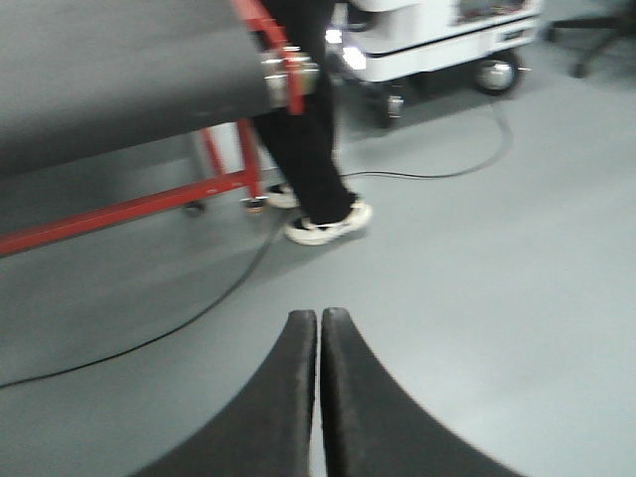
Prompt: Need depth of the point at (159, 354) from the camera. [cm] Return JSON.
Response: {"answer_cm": 130.4}

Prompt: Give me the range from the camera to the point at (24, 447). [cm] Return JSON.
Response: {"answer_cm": 114.9}

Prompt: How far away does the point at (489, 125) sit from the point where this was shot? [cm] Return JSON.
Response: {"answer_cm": 196.5}

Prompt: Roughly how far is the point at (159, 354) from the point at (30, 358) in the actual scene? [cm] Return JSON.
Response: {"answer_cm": 35.1}

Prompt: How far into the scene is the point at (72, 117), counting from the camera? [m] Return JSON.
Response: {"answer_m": 0.692}

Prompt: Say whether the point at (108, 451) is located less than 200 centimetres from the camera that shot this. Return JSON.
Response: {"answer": true}

